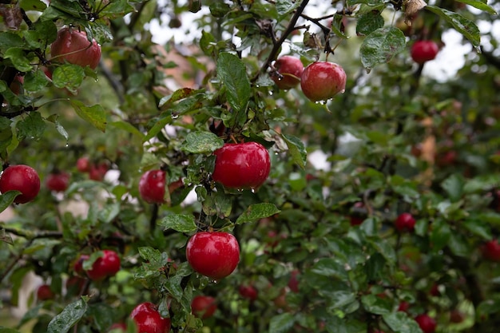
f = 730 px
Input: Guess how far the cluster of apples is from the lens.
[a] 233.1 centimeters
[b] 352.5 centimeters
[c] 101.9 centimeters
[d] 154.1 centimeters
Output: [c]
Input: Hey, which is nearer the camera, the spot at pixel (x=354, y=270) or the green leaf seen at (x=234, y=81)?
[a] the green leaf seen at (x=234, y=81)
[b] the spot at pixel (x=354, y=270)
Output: [a]
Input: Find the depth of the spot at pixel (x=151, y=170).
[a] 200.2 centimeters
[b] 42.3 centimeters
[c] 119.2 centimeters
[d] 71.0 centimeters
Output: [c]
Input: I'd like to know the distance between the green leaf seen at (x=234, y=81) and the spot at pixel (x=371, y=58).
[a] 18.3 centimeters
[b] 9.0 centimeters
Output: [a]
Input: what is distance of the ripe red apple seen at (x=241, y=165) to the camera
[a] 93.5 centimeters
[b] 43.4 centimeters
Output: [a]
